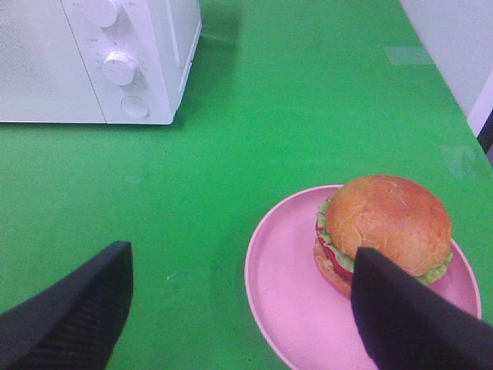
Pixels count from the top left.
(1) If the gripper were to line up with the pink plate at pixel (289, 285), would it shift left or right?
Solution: right
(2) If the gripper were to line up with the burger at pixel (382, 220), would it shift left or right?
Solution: right
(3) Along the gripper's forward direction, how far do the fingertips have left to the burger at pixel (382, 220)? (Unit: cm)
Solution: 17.3 cm
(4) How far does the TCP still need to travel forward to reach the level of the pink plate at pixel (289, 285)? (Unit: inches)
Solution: 8.5 in
